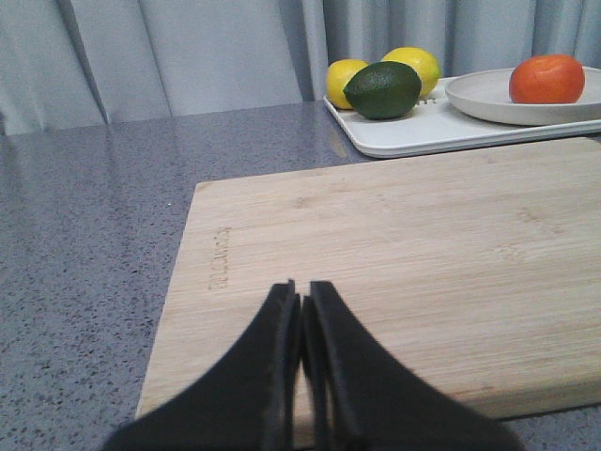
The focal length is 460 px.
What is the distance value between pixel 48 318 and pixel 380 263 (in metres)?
0.18

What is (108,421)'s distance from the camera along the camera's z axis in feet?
0.61

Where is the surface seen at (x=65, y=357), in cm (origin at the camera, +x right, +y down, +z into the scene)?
(-11.3, 7.3, 22.2)

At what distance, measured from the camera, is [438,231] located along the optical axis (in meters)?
0.27

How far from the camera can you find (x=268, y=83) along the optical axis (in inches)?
26.03

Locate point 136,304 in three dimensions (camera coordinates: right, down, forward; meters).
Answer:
(-0.091, 0.055, 0.256)

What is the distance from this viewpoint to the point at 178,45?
625mm

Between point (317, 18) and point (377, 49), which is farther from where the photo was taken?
point (377, 49)

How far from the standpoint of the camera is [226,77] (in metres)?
0.65

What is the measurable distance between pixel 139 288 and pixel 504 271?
0.656 ft

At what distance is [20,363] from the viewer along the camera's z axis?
0.22 m

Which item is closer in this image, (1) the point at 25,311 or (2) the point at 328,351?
(2) the point at 328,351

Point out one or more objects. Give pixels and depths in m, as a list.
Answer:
- cutting board [394,255]: 0.249 m

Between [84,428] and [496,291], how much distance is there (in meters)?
0.18

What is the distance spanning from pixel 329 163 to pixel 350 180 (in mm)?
91

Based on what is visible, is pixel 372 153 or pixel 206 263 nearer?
pixel 206 263

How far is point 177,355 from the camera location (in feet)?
0.63

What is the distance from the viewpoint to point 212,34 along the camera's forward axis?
62.3 centimetres
